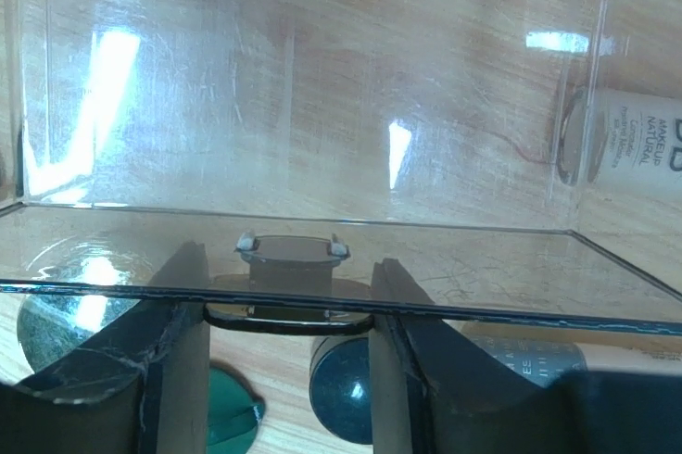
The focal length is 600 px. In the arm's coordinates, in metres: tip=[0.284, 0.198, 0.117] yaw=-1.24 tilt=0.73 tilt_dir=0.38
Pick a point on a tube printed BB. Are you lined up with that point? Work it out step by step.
Tube printed BB: pixel (662, 149)
Where the gripper would land if lowered vertically: (311, 218)
Offset right in the image ≈ 0.123 m
Offset up in the image ≈ 0.028 m
Image right, in the arm's axes = (cos(yaw), sin(yaw)) = (cos(-1.24), sin(-1.24)) = (0.325, -0.946)
Image up, in the arm's axes = (-sin(yaw), cos(yaw)) = (0.946, 0.325)
Move = offset right * image right + offset up * image up = 0.123 * (0.325, -0.946) + 0.028 * (0.946, 0.325) = (0.066, -0.107) m
Target = tip + move = (0.284, 0.198) + (0.066, -0.107) = (0.350, 0.091) m
Length of the move = sqrt(0.066^2 + (-0.107)^2) = 0.126 m
Lined up (within 0.02 m)? 0.126 >= 0.02, so no
